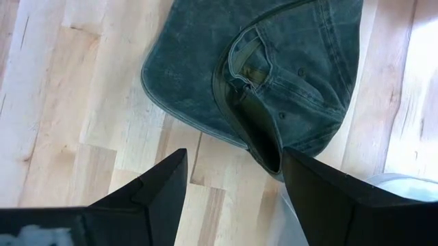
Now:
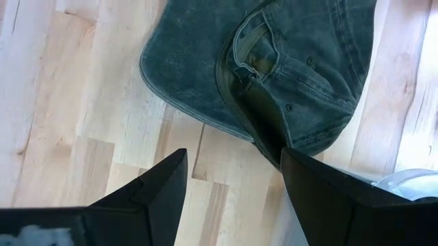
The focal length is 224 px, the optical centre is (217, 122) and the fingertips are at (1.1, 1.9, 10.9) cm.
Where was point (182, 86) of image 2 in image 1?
[180, 97]
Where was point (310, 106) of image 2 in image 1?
[301, 114]
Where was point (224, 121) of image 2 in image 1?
[220, 129]
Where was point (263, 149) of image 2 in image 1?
[257, 155]
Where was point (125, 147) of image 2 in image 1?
[126, 154]
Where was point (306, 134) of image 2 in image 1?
[298, 141]
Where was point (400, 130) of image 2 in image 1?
[387, 136]
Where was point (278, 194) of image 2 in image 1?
[272, 199]
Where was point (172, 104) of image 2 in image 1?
[171, 113]
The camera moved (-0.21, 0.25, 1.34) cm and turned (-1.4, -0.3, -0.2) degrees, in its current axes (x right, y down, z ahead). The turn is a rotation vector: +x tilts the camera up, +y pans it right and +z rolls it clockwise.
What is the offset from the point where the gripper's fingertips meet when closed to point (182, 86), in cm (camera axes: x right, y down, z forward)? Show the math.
Same point in image 1: (180, 97)
Lens distortion: small
Corrected for the turn = (180, 97) rotated by (1.4, 0.3, 0.2) degrees = (181, 91)
Parallax in y = 91 - 86 = 5 px, too small to triangulate
Estimated depth ~ 20.4 cm
Right of the camera = (x - centre x) * depth / focal length = (182 - 217) * 20.4 / 224 = -3.2 cm
Down from the camera = (y - centre y) * depth / focal length = (86 - 122) * 20.4 / 224 = -3.3 cm
From the fingertips = (right, down, depth) - fingertips = (-3.2, -3.3, 20.4) - (1.1, 1.9, 10.9) = (-4.3, -5.2, 9.5) cm
Would the fingertips close on that exact spot? no
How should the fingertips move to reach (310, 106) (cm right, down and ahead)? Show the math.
Same point in image 1: (301, 114)
Lens distortion: small
Corrected for the turn = (301, 114) rotated by (1.4, 0.3, 0.2) degrees = (302, 109)
Parallax in x = 302 - 310 = -8 px, too small to triangulate
Estimated depth ~ 24.0 cm
Right of the camera = (x - centre x) * depth / focal length = (310 - 217) * 24.0 / 224 = 10.0 cm
Down from the camera = (y - centre y) * depth / focal length = (106 - 122) * 24.0 / 224 = -1.7 cm
From the fingertips = (right, down, depth) - fingertips = (10.0, -1.7, 24.0) - (1.1, 1.9, 10.9) = (8.9, -3.6, 13.1) cm
Would the fingertips close on that exact spot? no
